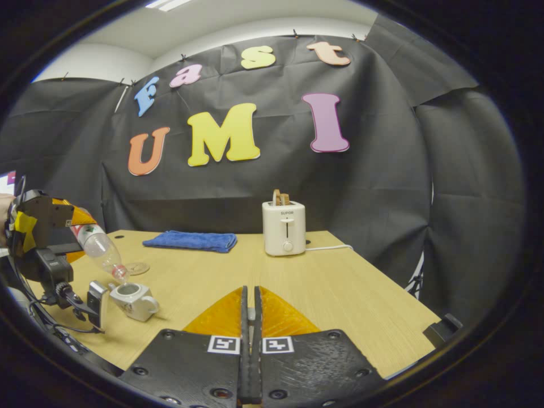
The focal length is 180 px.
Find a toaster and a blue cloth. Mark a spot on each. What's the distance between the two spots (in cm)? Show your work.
Toaster: pixel (284, 228), depth ≈ 50.9 cm
Blue cloth: pixel (190, 241), depth ≈ 63.0 cm
Offset in the image plane ≈ 33.2 cm
Depth offset = 63.0 − 50.9 = 12.1 cm
Distance = √(offset in the image plane² + depth offset²) = √(33.2² + 12.1²) = 35.3 cm
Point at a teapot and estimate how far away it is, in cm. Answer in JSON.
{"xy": [133, 300], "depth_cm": 18.7}
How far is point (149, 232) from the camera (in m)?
0.872
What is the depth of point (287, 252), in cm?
51.6
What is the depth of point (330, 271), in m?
0.388
